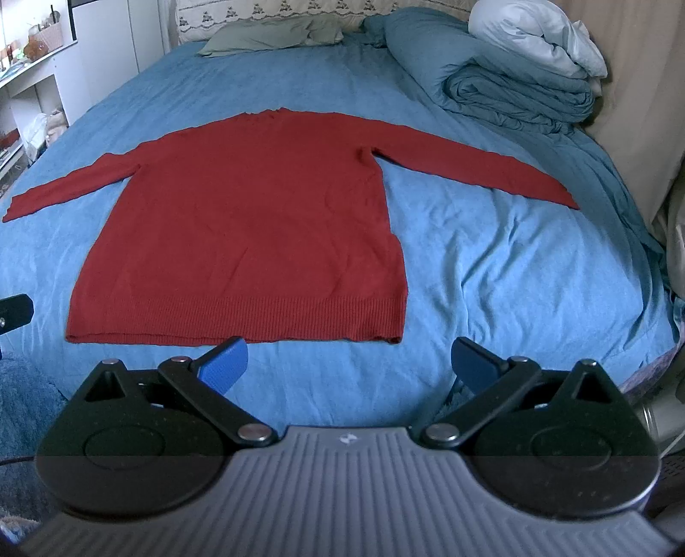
point (181, 215) camera distance: 381 mm
point (537, 151) camera distance: 622 mm
point (267, 277) camera distance: 326 mm
point (253, 320) camera distance: 294 mm
